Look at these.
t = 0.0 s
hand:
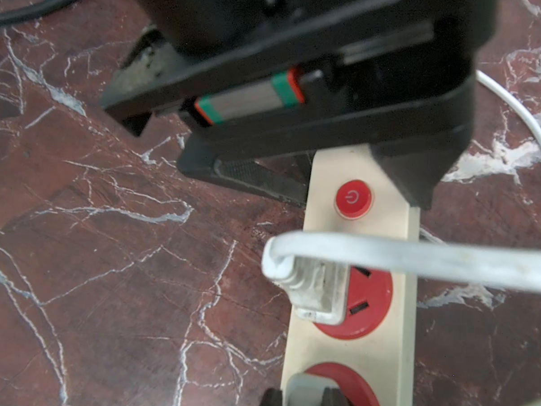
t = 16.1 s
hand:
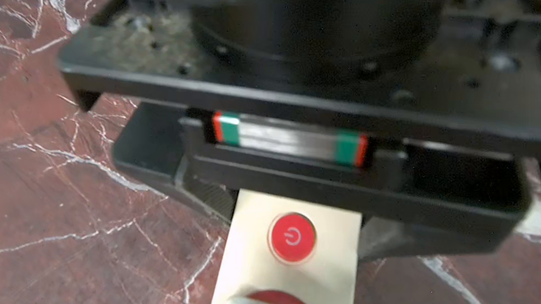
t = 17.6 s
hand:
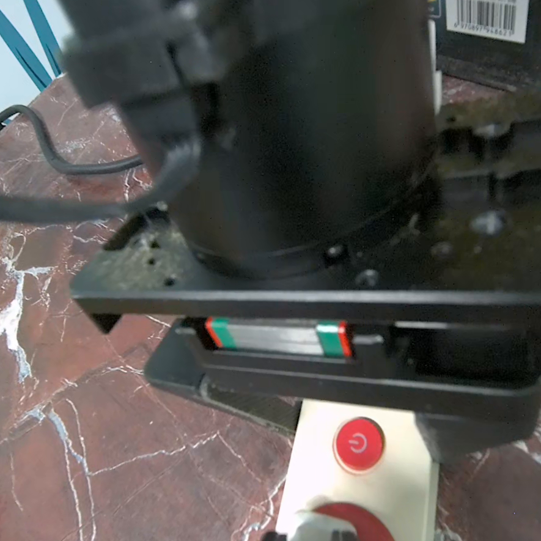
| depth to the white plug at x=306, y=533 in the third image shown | 0.100 meters. |
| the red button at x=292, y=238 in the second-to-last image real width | 0.017 meters. |
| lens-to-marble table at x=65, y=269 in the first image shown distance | 0.165 meters. |
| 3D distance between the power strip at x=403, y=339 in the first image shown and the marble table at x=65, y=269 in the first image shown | 0.176 meters. |
